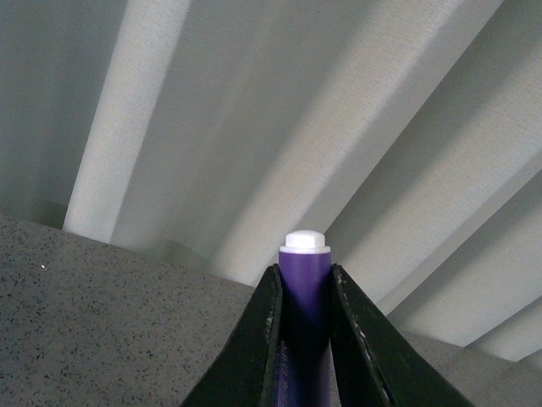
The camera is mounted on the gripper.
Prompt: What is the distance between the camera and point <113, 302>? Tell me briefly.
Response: Looks like 10.8 in.

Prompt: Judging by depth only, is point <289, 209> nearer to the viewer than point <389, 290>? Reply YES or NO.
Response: YES.

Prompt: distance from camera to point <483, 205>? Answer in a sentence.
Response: The depth is 12.8 in.

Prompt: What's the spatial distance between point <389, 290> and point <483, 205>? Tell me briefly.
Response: Somewhere around 5.6 in.

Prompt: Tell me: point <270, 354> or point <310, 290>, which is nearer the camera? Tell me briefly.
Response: Point <270, 354>, it seems.

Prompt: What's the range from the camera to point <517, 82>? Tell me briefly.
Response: Estimated at 11.5 in.

